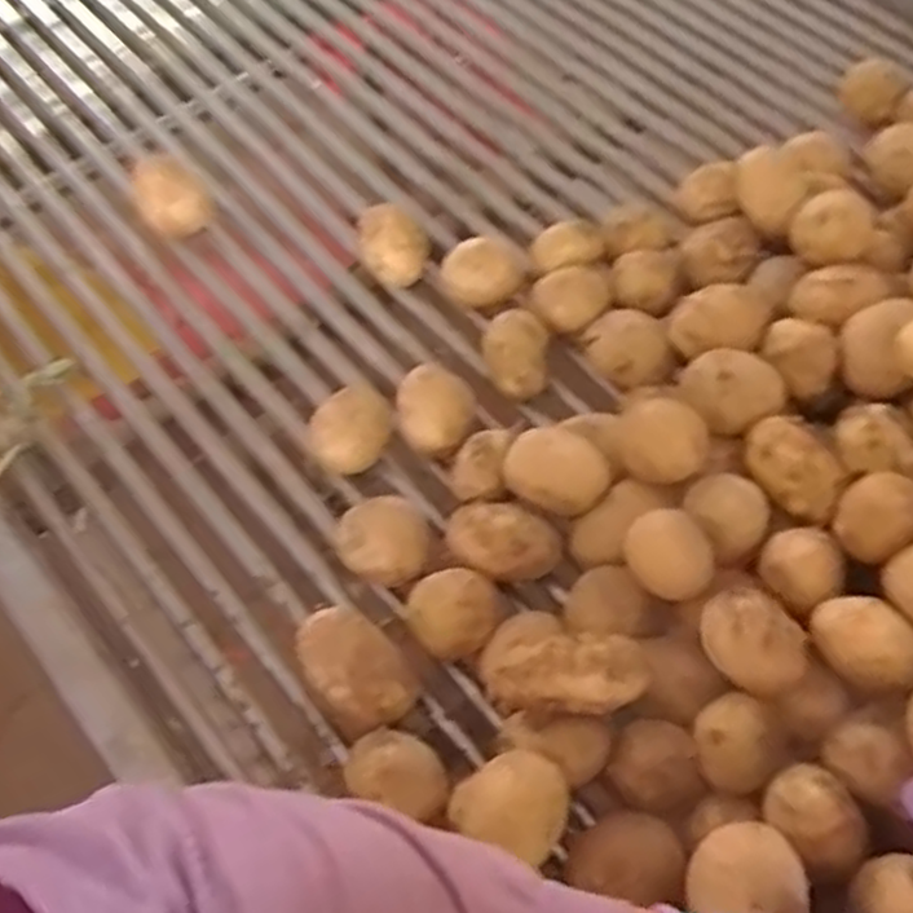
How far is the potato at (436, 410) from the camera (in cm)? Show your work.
Opposite edges: (435, 363), (435, 457)
Actual span ≈ 6.8 cm
Span in the image = 457 - 363 = 94 px
Focal length ≈ 930 px
Depth = focal length × actual span / span in the image = 930 × 6.8 / 94 = 67.3 cm
